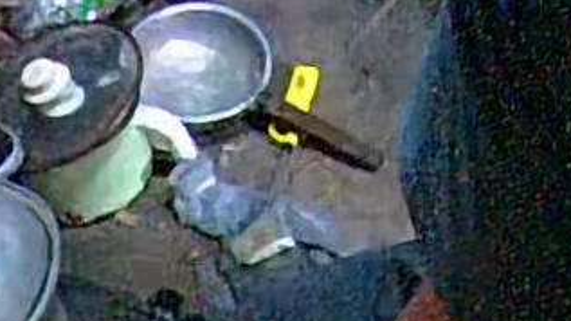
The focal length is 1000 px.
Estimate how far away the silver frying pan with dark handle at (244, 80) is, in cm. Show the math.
Edges: (140, 98), (378, 151)
Real size ≈ 32.1 cm
Size in pixels = sqrt((378 - 140)^2 + (151 - 98)^2) = 244 px
Distance from the camera = focal length * real size / size in pixels = 1000 * 32.1 / 244 = 131.6 cm
